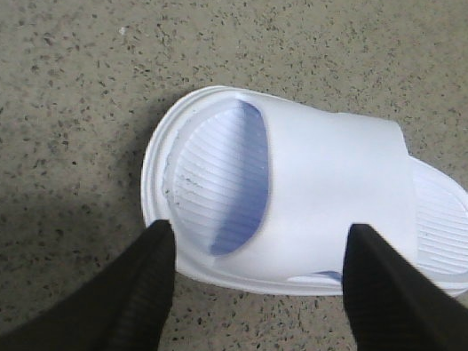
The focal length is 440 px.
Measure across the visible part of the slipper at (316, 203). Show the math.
True size ≈ 8.9 cm
Edge pixels: (299, 294), (334, 114)
Size in the image = sqrt((334 - 299)^2 + (294 - 114)^2) = 183 px
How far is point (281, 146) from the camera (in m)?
0.195
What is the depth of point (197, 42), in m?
0.239
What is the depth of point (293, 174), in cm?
19.1
